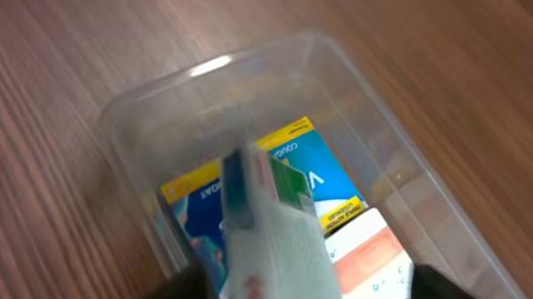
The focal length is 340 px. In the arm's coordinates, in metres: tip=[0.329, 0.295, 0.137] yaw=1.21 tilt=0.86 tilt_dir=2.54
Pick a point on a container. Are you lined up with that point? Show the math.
Container: pixel (175, 124)
Going straight down, the gripper lands at: (259, 287)
Gap right in the picture ≈ -0.073 m
Gap up in the picture ≈ 0.115 m
Picture right, in the arm's axes = (cos(yaw), sin(yaw)) = (cos(1.21), sin(1.21)) = (0.353, 0.936)
Picture up, in the arm's axes = (-sin(yaw), cos(yaw)) = (-0.936, 0.353)
Move = gap right * picture right + gap up * picture up = -0.073 * (0.353, 0.936) + 0.115 * (-0.936, 0.353) = (-0.133, -0.028) m
Target = tip + move = (0.329, 0.295) + (-0.133, -0.028) = (0.196, 0.267) m
Distance to move = sqrt((-0.133)^2 + (-0.028)^2) = 0.136 m
Lined up (within 0.02 m)? 0.136 >= 0.02, so no
